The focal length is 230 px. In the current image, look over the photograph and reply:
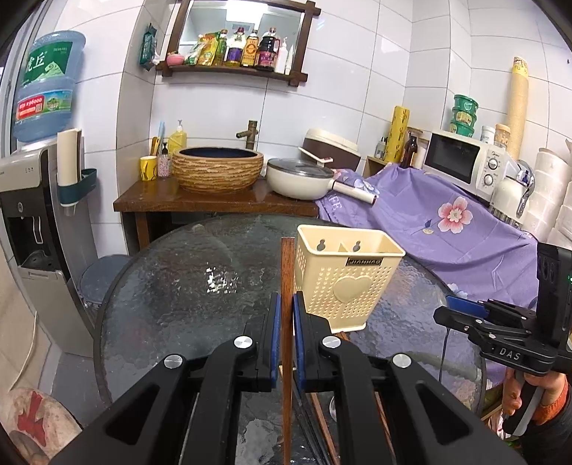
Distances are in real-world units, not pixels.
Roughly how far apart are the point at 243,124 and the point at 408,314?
1.11 m

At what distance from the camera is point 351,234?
1.095ft

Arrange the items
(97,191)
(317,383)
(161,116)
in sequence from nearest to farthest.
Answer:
(317,383), (97,191), (161,116)

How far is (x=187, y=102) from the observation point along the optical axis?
948mm

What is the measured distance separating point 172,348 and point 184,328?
0.140 feet

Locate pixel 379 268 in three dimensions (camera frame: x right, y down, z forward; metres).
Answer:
(0.125, 0.047, 0.285)

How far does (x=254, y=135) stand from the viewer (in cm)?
105.9

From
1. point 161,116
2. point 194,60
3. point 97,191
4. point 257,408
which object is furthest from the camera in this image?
point 161,116

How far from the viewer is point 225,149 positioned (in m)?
1.05

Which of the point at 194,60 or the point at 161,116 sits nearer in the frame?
the point at 194,60

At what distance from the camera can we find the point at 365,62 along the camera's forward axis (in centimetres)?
104.0

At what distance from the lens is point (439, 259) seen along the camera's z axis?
2.240 ft

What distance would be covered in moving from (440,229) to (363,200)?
350mm

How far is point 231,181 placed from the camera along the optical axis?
80.1cm

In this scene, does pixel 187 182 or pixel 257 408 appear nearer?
pixel 257 408

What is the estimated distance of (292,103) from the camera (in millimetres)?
1093

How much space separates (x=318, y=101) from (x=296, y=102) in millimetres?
136

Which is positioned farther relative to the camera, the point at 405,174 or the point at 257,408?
the point at 405,174

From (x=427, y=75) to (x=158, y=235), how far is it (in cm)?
174.2

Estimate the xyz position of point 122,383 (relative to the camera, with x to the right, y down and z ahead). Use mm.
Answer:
(-212, 192, 186)

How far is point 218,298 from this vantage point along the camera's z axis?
0.37 m

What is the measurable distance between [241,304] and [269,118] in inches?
40.89

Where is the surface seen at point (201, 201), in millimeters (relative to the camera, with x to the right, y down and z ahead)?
(-298, -111, 761)
